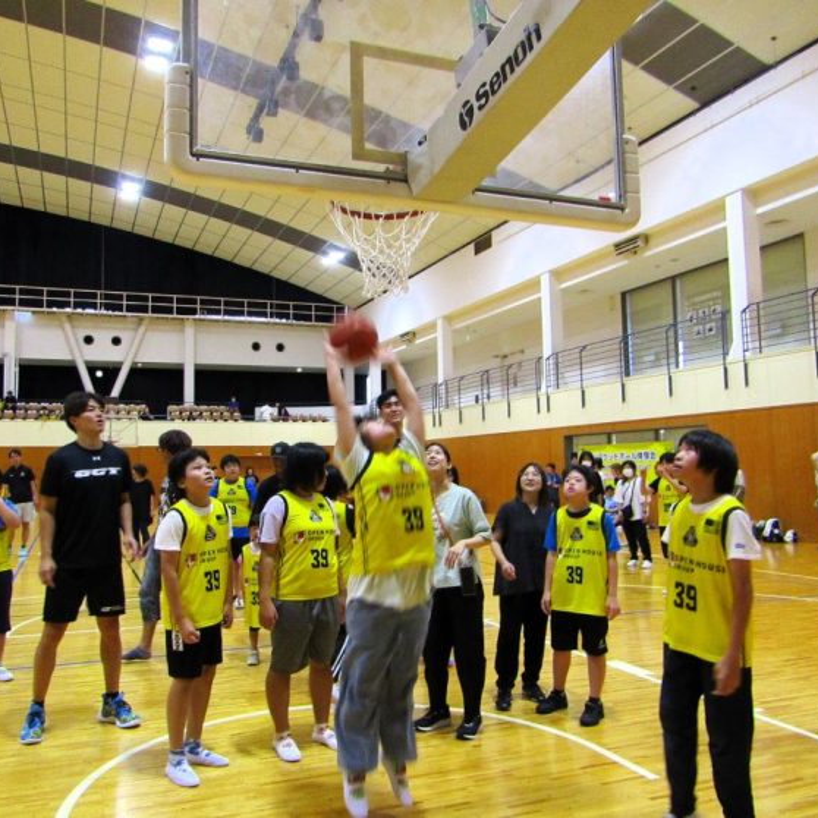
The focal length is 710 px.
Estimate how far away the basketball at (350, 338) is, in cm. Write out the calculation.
Endpoints: (353, 313), (353, 364)
Real size ≈ 20.1 cm
Size in pixels = 364 - 313 = 51 px
Depth = focal length * real size / size in pixels = 710 * 20.1 / 51 = 279.8 cm
